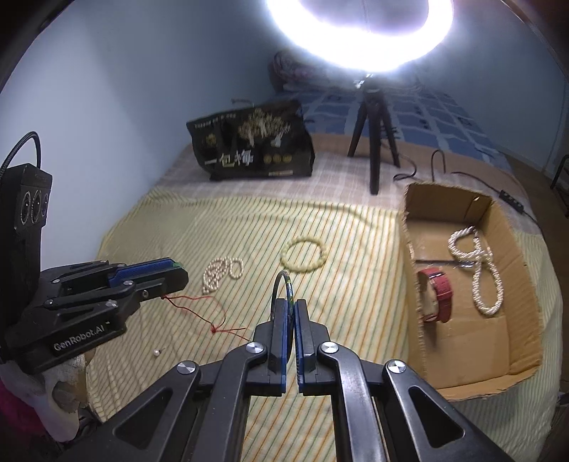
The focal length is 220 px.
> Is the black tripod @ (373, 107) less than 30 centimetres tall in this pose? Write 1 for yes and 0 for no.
1
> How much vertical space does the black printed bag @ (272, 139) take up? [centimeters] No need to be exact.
13 centimetres
